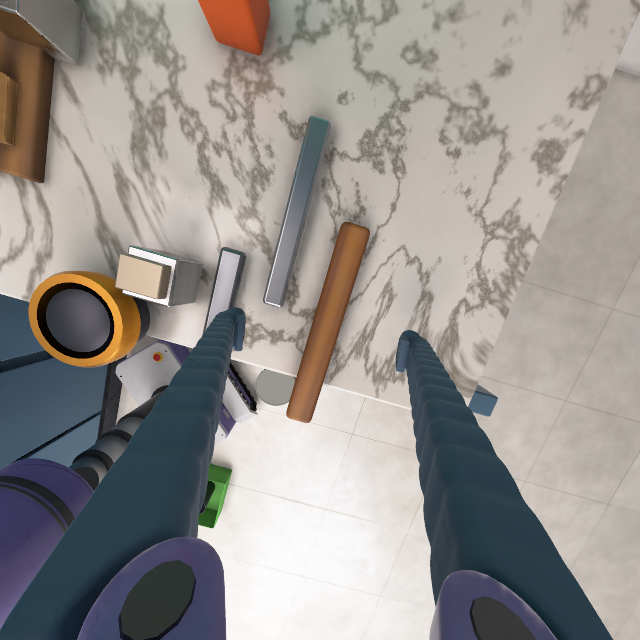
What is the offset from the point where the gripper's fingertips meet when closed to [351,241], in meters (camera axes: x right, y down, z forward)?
(0.038, -0.122, 0.000)

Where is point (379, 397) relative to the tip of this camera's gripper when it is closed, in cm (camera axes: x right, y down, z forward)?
(9.0, 9.8, 6.1)

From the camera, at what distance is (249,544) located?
5.061 ft

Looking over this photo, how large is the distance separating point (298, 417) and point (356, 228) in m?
0.274

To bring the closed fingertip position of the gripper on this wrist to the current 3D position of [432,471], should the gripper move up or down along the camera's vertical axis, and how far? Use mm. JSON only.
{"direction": "down", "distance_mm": 35}

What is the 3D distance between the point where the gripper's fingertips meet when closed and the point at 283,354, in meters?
0.083

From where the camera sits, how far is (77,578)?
3.9 centimetres

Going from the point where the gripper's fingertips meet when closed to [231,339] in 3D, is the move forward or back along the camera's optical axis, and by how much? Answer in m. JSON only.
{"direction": "back", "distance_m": 0.092}

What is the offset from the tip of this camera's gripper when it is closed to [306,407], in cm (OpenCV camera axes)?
(-2.2, 10.5, 4.0)

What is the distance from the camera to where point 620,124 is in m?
1.112

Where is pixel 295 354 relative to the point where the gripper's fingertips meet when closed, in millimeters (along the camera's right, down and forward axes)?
(-39, 30, 52)

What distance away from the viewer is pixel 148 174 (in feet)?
1.034

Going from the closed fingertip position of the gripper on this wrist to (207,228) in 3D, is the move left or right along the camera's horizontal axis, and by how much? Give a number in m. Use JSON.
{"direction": "left", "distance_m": 0.157}

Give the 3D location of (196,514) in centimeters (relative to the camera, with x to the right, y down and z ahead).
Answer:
(-3.4, 5.3, 6.5)

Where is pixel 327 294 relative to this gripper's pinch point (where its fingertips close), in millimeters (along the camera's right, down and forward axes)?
(8, -55, 12)

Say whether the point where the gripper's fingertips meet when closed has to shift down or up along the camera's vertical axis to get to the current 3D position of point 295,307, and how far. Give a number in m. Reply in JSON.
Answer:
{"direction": "up", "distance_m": 0.040}

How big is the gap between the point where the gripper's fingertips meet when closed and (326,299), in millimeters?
51

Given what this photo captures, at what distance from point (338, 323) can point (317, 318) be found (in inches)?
1.16

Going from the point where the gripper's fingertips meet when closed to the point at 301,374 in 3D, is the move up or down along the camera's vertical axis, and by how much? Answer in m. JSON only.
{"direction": "down", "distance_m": 0.056}
